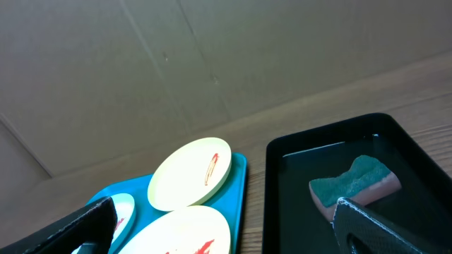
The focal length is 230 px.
1. The dark green sponge at x=368, y=171 left of the gripper?
No.
2. How far to go forward till I'm level with the blue plate at x=227, y=200? Give it in cm.
Approx. 21.9 centimeters.
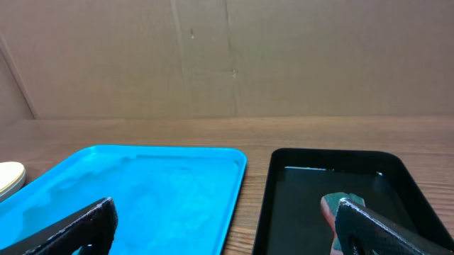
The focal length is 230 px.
3. The blue plate at x=172, y=185 left of the gripper?
Yes.
4. How far to go forward till I'm level with the blue plate at x=172, y=185? Give it in cm.
Approx. 25.7 centimeters.
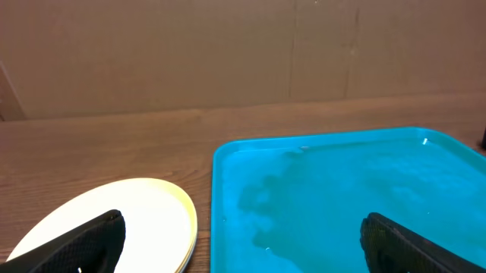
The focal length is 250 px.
5. The blue plate at x=301, y=185 left of the gripper?
No.
6. How far to go forward till I'm level with the blue plate at x=301, y=185? Give it in cm.
Approx. 21.7 centimeters.
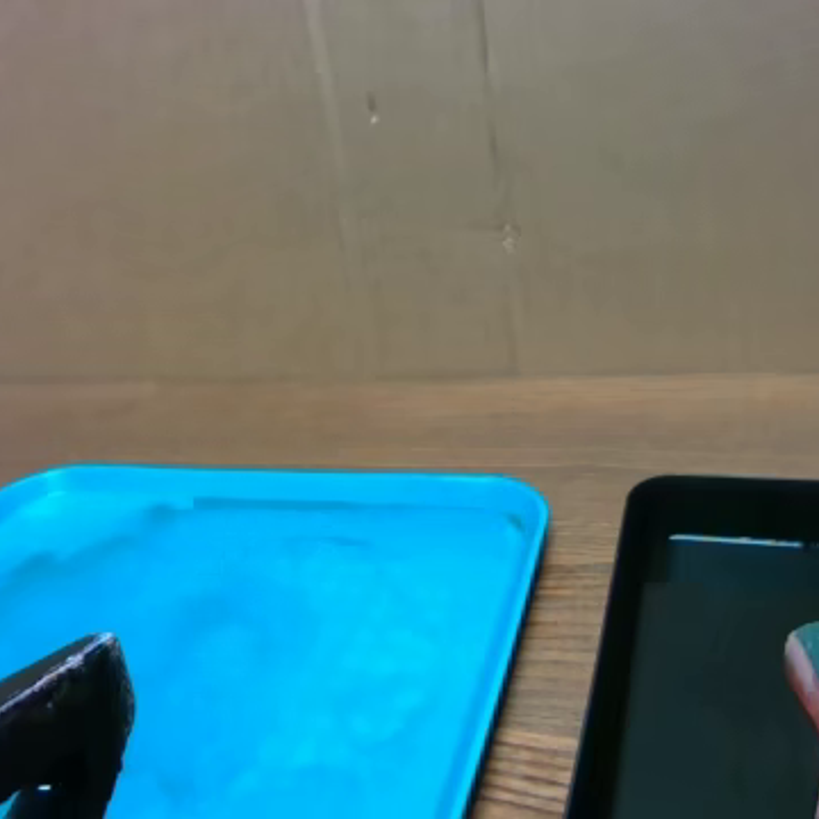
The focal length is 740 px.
7. The blue plate at x=310, y=594 left of the gripper?
Yes.
8. How far to go forward till I'm level with the blue plate at x=310, y=594? Give it in cm.
Approx. 25.7 centimeters.
